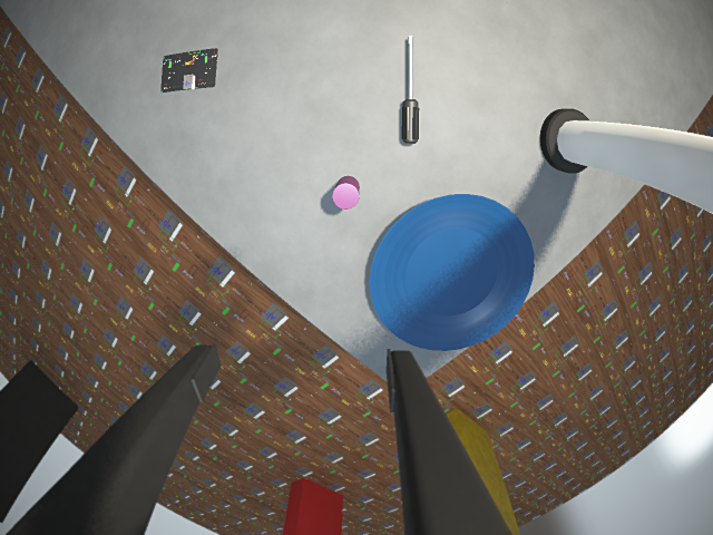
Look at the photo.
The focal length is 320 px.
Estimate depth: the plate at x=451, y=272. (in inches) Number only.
17.3
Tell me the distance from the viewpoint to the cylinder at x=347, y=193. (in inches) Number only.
13.4
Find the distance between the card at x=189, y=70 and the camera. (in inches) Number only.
13.1
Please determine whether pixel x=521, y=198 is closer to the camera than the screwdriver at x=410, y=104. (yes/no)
no
